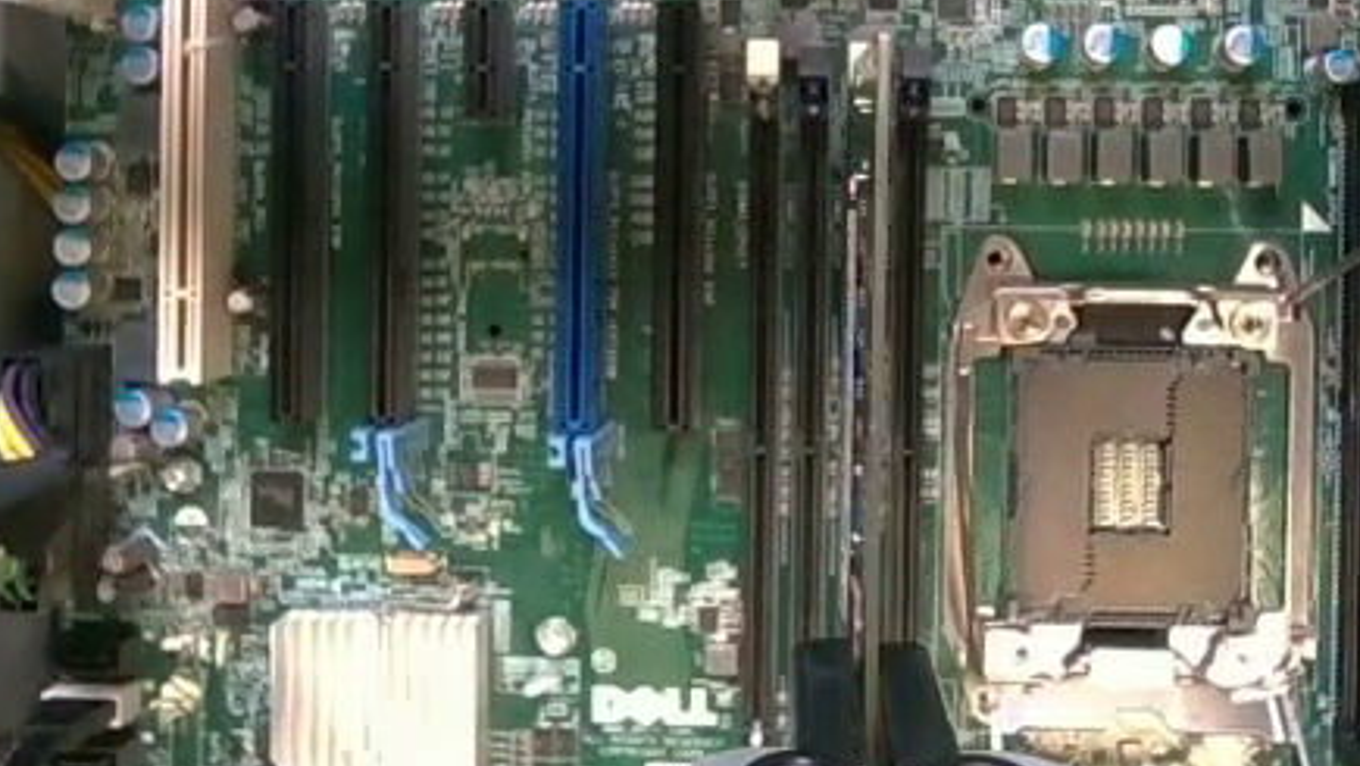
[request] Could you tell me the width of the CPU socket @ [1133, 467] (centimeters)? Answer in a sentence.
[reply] For the CPU socket @ [1133, 467], the width is 7.7 centimeters.
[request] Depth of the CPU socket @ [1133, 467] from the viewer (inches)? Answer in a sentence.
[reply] From where the picture was taken, the CPU socket @ [1133, 467] is about 10.2 inches away.
